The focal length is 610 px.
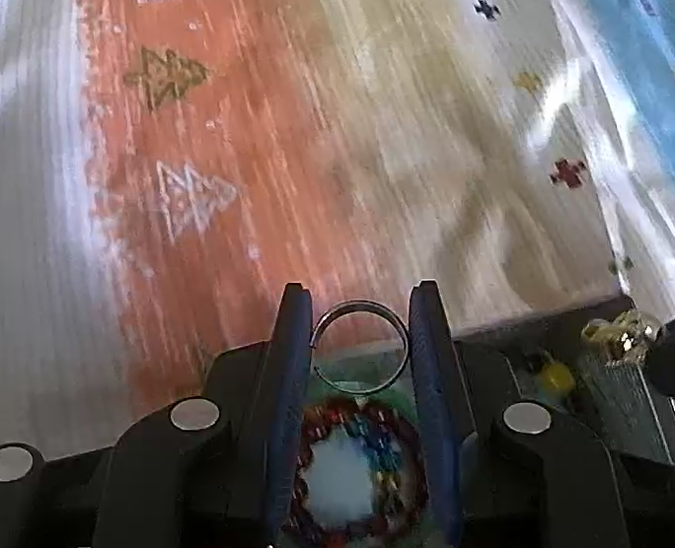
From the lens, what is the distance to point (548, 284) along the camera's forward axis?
270 millimetres

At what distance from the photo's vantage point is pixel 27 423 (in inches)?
7.89

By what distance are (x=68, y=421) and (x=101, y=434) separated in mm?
13

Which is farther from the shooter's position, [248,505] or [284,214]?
[284,214]

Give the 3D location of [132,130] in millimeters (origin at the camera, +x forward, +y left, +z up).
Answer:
(255, 92, 62)

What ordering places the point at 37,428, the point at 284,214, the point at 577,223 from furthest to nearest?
the point at 577,223 → the point at 284,214 → the point at 37,428

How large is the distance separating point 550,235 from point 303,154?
124 mm

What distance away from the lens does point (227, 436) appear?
0.265 feet

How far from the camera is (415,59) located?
30.4 cm

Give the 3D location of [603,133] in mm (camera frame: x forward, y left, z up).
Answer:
(313, -151, 75)

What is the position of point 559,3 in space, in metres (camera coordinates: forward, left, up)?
(0.338, -0.142, 0.168)

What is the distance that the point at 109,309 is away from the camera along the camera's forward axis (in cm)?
22.5

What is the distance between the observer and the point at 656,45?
349 millimetres

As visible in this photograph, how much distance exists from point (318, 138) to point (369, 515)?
16.7cm

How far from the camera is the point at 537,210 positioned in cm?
28.5

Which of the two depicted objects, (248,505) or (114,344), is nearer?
(248,505)

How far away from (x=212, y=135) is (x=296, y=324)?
179 millimetres

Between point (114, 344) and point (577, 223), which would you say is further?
point (577, 223)

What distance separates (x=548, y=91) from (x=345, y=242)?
0.153m

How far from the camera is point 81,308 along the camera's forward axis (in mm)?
222

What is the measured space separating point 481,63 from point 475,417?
0.891 feet

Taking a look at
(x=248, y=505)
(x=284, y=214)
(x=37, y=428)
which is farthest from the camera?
(x=284, y=214)

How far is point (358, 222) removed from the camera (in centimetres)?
26.4
